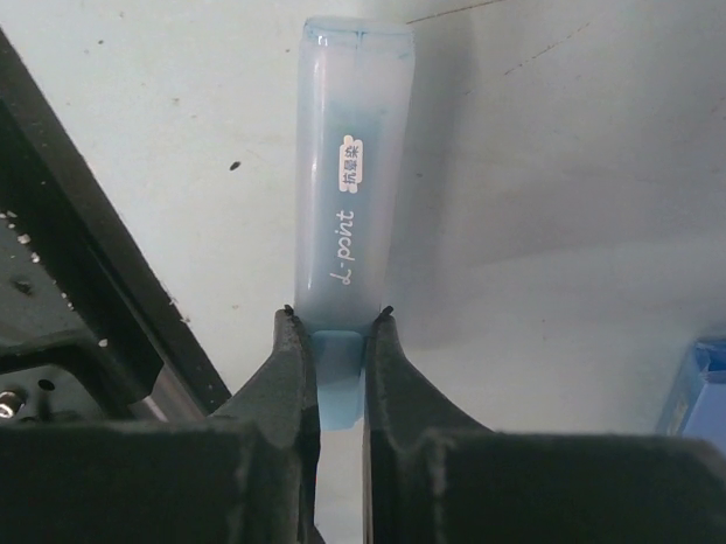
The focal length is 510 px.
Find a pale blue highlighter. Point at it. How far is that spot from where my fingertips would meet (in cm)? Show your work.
Where the fingertips would meet: at (344, 321), depth ≈ 14.9 cm
Pale blue highlighter: at (357, 53), depth ≈ 9.5 cm
Ahead = object depth - fingertip depth = 9.5 - 14.9 = -5.4 cm
Right of the fingertips ≈ 0.3 cm
Down from the fingertips ≈ -5.7 cm
Straight-line distance = sqrt(ahead^2 + right^2 + down^2) = sqrt((-5.4)^2 + 0.3^2 + (-5.7)^2) = 7.9 cm
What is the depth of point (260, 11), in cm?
12.4
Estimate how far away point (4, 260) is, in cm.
17.0
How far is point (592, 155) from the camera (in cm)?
13.9
